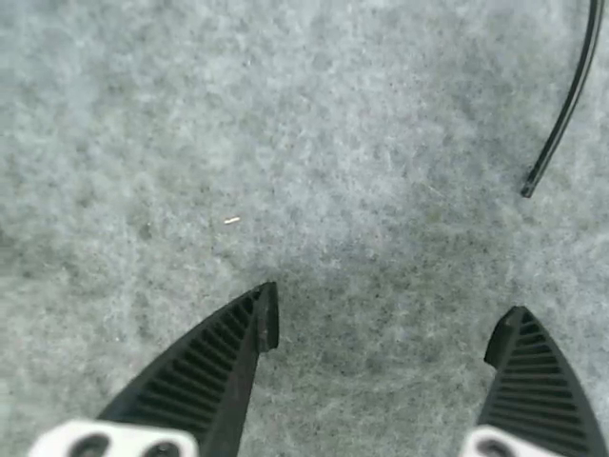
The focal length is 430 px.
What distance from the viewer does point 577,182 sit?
14.3 cm

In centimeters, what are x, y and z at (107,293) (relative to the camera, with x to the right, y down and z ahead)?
(-5.7, 1.8, 11.9)

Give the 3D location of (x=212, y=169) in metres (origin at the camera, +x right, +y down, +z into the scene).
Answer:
(-0.029, -0.017, 0.122)

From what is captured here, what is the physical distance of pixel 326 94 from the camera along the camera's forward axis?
5.01 inches

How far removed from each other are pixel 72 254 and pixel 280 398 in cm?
7.1

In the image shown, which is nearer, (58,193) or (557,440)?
(557,440)

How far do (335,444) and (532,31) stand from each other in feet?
0.469

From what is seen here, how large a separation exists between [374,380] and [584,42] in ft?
0.418

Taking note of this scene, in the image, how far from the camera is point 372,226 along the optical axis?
13.1 centimetres

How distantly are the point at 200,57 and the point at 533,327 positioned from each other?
11.5 cm

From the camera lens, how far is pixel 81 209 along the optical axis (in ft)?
0.384

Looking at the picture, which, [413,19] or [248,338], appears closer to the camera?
[248,338]

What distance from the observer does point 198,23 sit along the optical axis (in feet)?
0.395

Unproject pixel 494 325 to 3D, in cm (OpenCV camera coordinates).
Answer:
(5.8, 3.1, 13.9)

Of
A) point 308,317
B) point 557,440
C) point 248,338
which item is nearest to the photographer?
point 557,440

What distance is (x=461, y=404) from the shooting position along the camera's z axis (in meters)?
0.138

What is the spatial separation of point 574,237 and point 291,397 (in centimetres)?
10.5

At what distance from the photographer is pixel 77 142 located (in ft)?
0.382

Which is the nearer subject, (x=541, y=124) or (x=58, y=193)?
(x=58, y=193)

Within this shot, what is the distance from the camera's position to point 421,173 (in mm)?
133

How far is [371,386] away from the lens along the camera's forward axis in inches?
5.21

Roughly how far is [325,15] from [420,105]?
0.126 ft

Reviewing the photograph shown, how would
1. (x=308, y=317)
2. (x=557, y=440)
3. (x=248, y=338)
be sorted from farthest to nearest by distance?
(x=308, y=317)
(x=248, y=338)
(x=557, y=440)
